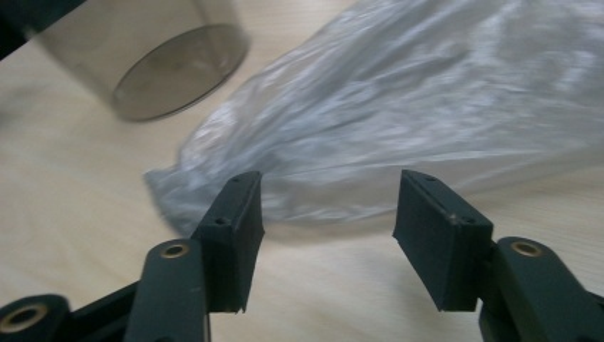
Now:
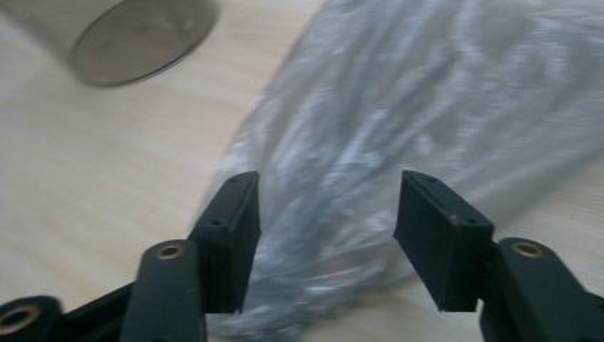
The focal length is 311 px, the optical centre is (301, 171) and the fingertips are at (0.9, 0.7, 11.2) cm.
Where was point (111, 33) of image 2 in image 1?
[150, 73]
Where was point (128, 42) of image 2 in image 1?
[165, 78]
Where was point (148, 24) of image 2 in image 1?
[184, 61]
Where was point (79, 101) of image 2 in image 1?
[118, 137]
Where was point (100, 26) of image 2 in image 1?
[140, 67]
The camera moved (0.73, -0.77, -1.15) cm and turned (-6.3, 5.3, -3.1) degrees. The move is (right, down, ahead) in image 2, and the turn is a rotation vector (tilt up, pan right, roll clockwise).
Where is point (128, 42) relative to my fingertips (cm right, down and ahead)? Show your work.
In image 1: (165, 78)
Lens distortion: small
Without the rotation = (165, 78) rotated by (6.3, -5.3, 3.1) degrees = (129, 25)
Disparity in y = 25 - 42 = -17 px
Pixels from centre = 25 - 171 = -146 px
Depth = (focal length · move down - pixels from centre · move ahead) / disparity = (311 · (-0.77) - (-146) · (-1.15)) / (-17) = (-239.47 - 167.9) / (-17) = -407.37 / (-17) = 24.0 cm
Right of the camera = (x - centre x) · depth / focal length = (128 - 301) · 24.0 / 311 = -13.4 cm
Down from the camera = (y - centre y) · depth / focal length = (42 - 171) · 24.0 / 311 = -10.0 cm
Offset = (right, down, depth) - fingertips = (-13.4, -10.0, 24.0) - (0.9, 0.7, 11.2) = (-14.3, -10.7, 12.8) cm
Would the fingertips close on that exact spot? no
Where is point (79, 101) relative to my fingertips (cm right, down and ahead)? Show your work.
In image 1: (118, 137)
Lens distortion: small
Without the rotation = (118, 137) rotated by (6.3, -5.3, 3.1) degrees = (76, 87)
Disparity in y = 87 - 101 = -14 px
Pixels from centre = 87 - 171 = -84 px
Depth = (focal length · move down - pixels from centre · move ahead) / disparity = (311 · (-0.77) - (-84) · (-1.15)) / (-14) = (-239.47 - 96.6) / (-14) = -336.07 / (-14) = 24.0 cm
Right of the camera ≈ -17.4 cm
Down from the camera ≈ -5.4 cm
Offset = (right, down, depth) - fingertips = (-17.4, -5.4, 24.0) - (0.9, 0.7, 11.2) = (-18.3, -6.1, 12.8) cm
Would the fingertips close on that exact spot? no
